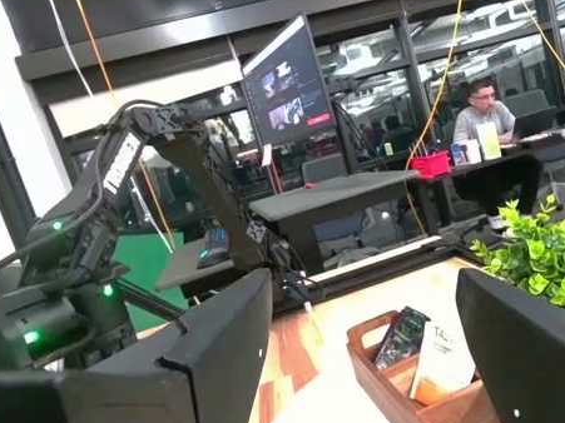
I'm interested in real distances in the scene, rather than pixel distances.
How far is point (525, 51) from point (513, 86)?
34.8 centimetres

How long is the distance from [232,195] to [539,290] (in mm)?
494

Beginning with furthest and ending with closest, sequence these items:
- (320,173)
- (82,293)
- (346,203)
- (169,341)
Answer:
(320,173) → (346,203) → (82,293) → (169,341)

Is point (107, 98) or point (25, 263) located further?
point (107, 98)

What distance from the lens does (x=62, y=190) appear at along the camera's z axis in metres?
3.377

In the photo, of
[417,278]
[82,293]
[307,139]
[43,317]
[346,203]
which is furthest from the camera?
[307,139]

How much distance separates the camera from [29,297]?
40.1 centimetres

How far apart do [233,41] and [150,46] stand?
631 mm

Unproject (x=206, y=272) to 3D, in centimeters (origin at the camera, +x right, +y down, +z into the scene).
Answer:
(-18.6, 15.3, 105.7)

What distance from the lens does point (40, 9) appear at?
10.821 ft

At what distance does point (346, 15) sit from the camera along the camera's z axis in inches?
133.95

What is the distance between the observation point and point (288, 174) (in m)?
3.481

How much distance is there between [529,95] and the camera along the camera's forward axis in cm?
275.5

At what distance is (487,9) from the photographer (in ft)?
11.457

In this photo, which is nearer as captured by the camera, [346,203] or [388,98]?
[346,203]

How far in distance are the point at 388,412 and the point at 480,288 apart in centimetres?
34.8

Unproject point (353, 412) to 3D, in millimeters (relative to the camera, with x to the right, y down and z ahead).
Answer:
(76, 212, 422)

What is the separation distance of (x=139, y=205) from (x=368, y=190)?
114.93 inches

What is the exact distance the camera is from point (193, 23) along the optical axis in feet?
10.810

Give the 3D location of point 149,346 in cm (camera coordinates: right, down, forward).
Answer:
(-2.1, 2.2, 6.8)

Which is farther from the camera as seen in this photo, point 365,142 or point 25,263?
point 365,142

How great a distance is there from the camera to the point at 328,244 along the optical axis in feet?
11.292

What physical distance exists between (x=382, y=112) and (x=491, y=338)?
12.114ft
